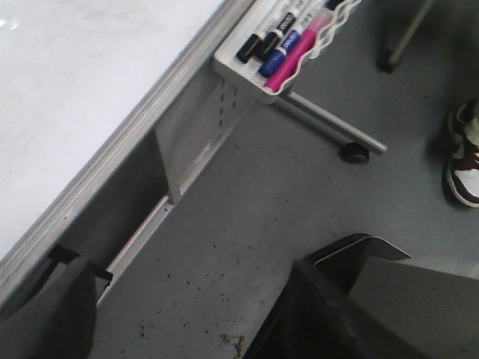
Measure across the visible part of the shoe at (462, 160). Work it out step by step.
Physical size: about 24.2 cm
Edges: (462, 106), (462, 202)
Size in the image = 202 - 106 = 96 px
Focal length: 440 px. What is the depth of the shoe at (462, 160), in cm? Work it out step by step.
Depth = focal length * physical size / size in the image = 440 * 24.2 / 96 = 110.9 cm
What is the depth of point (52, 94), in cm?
26.2
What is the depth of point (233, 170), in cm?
115.4
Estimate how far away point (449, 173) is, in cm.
111.1
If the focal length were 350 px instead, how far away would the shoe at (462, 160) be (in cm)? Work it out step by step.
Depth = focal length * physical size / size in the image = 350 * 24.2 / 96 = 88.2 cm
